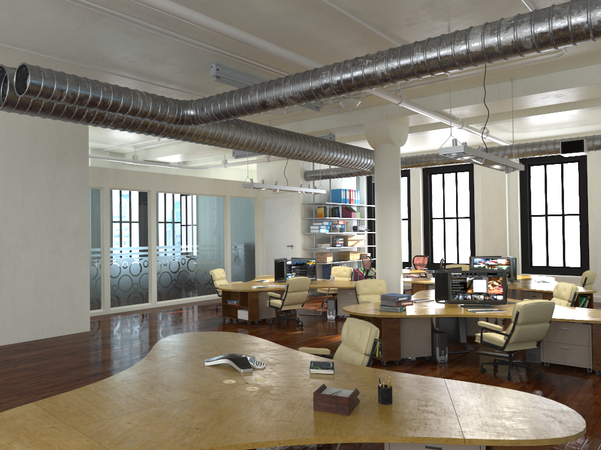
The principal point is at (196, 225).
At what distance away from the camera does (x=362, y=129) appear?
449 inches

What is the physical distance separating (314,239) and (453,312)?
8330mm

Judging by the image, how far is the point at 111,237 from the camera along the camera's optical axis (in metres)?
12.6

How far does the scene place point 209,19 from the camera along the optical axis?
532 cm

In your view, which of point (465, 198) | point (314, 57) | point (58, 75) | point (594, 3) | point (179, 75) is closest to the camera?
point (594, 3)

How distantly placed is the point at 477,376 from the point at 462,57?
427cm

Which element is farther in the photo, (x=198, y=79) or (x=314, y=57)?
(x=198, y=79)

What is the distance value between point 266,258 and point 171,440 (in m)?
13.8

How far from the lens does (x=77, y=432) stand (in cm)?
303

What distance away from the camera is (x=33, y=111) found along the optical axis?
241 inches

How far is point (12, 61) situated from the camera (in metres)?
7.60

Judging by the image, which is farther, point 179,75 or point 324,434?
point 179,75

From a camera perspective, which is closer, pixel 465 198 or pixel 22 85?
pixel 22 85

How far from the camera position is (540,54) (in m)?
7.54

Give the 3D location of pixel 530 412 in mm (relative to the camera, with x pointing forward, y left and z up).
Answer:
(3293, -2115, -1186)

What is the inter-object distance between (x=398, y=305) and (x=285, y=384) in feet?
13.5

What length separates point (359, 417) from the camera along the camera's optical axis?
10.6 ft

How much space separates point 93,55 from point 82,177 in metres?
3.28

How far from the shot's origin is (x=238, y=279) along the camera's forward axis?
52.3 ft

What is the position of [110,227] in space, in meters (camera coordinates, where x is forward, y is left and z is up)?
(12.61, 2.08, -0.05)

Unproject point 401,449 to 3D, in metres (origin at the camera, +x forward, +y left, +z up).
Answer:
(3.28, -1.29, -1.42)

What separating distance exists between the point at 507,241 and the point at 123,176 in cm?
1096

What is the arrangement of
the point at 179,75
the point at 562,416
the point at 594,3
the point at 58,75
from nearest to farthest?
the point at 562,416
the point at 594,3
the point at 58,75
the point at 179,75
